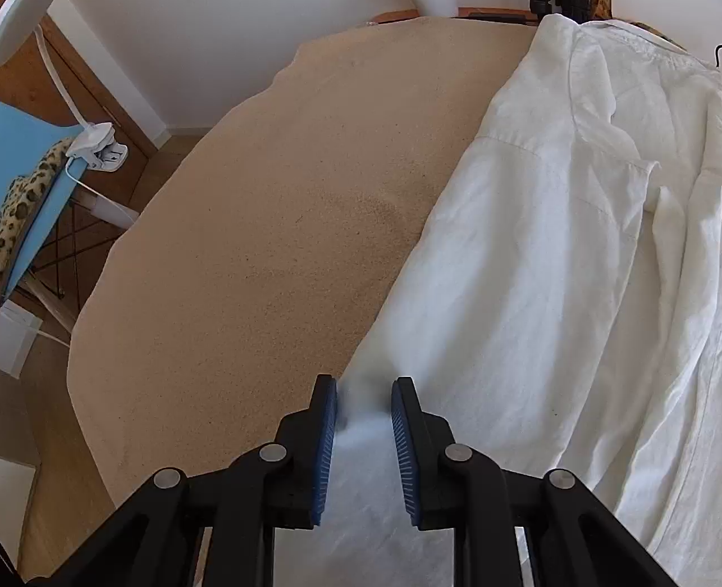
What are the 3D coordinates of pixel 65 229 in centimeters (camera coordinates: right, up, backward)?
(-63.1, 14.1, -52.8)

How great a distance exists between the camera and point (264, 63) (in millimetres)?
663

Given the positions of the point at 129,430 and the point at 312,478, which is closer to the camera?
the point at 312,478

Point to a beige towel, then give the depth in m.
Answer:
(266, 258), 0.195 m

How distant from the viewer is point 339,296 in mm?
166

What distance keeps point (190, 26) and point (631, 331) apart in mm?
1028

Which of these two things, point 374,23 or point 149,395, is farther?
point 374,23

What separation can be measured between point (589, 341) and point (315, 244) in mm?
144

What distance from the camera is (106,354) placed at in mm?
213

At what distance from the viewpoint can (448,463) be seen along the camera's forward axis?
7.2 centimetres

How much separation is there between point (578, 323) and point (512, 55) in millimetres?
256

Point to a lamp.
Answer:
(24, 12)

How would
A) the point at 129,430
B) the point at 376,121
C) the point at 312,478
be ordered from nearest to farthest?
the point at 312,478 → the point at 129,430 → the point at 376,121

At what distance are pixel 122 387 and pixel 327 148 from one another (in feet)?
0.733

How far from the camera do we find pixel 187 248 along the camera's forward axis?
229 mm

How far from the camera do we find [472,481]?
6.5 centimetres

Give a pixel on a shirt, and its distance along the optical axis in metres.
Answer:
(581, 258), 0.122 metres

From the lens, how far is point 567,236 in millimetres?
128

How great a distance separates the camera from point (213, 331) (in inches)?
7.23

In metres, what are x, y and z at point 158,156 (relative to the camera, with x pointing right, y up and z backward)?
(-0.872, 0.595, -1.216)
